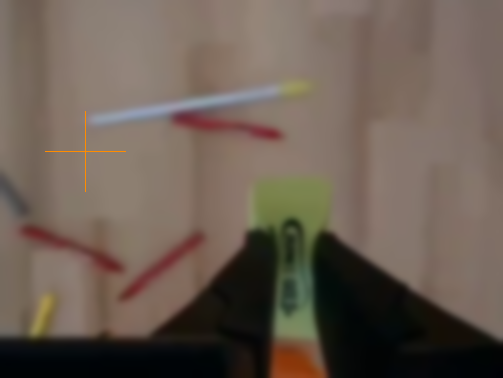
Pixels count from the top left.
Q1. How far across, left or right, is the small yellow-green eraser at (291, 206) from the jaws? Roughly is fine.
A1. Left by 3 mm.

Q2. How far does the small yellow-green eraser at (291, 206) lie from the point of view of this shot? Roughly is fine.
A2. ~101 mm.

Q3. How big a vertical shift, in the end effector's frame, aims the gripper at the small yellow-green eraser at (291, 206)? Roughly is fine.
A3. Up by 15 mm.

